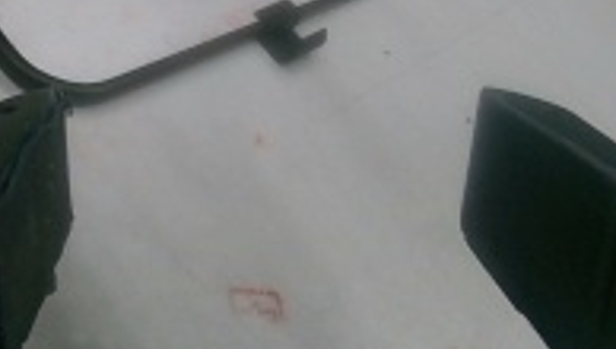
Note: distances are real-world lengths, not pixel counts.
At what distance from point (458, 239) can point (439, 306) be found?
0.087 feet

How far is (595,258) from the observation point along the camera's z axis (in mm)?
81

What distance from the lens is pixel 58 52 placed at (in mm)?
159

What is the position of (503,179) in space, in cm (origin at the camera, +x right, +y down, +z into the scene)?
(2.6, 0.0, 9.7)

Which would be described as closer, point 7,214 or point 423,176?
point 7,214

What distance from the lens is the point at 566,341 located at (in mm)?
86

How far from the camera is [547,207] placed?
0.088 meters

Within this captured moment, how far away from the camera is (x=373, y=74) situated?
0.230 m

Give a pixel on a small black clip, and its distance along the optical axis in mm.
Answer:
[290,33], 208 mm

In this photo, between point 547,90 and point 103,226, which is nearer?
point 103,226

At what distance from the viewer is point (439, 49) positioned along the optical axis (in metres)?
0.261

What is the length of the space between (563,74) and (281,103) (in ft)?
0.516

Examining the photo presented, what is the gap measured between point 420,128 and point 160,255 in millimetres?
109

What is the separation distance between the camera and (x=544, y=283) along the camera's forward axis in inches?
3.51

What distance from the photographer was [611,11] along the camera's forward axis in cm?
37.1

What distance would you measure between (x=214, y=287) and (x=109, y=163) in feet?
0.121

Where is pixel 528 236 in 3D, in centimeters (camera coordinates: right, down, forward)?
(2.7, 0.8, 9.2)

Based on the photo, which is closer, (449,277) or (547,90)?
(449,277)
